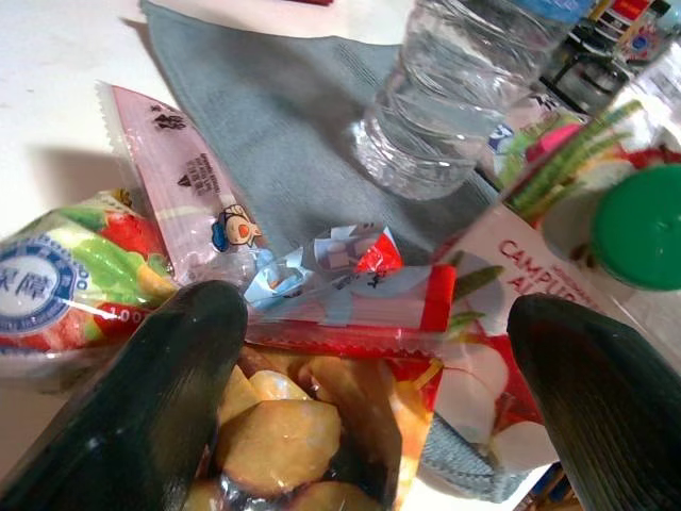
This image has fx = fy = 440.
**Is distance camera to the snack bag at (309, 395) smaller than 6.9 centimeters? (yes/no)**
no

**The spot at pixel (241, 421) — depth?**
9.6 centimeters

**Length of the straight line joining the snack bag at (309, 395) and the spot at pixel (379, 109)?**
14.7 centimeters

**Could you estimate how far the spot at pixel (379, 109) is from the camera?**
20.8 centimeters

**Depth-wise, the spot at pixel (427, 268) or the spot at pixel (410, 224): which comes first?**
the spot at pixel (427, 268)

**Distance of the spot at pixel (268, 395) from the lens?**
10.0 centimeters

